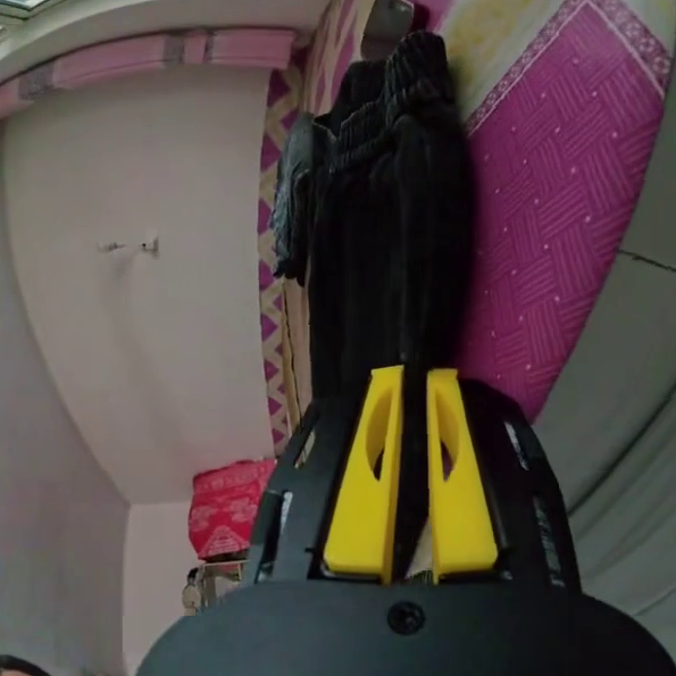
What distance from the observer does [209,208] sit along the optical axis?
198.5 cm

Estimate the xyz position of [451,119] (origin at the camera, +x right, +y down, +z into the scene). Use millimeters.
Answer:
(53, -118, 144)

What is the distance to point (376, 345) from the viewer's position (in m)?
0.257

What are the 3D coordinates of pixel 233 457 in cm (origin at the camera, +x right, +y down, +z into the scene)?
(-112.6, 118.8, 317.3)

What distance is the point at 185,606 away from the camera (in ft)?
7.536

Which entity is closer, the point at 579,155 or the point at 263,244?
the point at 579,155

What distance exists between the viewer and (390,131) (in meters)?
0.178

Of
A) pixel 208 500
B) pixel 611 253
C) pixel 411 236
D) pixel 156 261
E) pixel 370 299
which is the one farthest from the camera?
pixel 208 500

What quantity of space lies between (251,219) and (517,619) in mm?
2281

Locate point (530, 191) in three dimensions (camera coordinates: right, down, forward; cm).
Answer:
(8.0, -6.7, 11.7)

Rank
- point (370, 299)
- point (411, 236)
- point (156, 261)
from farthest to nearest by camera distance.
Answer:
point (156, 261)
point (370, 299)
point (411, 236)

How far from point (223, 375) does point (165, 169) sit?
5.275 feet

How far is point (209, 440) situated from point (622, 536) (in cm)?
330.0

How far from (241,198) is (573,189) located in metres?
2.196

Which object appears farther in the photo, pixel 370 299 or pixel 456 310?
pixel 370 299

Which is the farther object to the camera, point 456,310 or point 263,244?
point 263,244

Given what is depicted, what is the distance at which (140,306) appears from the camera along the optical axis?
222.5 cm

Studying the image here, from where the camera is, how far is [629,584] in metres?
0.163

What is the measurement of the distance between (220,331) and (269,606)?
8.434ft

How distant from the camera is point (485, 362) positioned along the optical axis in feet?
0.501

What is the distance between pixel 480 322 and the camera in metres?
0.156

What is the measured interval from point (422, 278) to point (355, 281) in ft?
0.399

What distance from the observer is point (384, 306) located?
0.240 metres
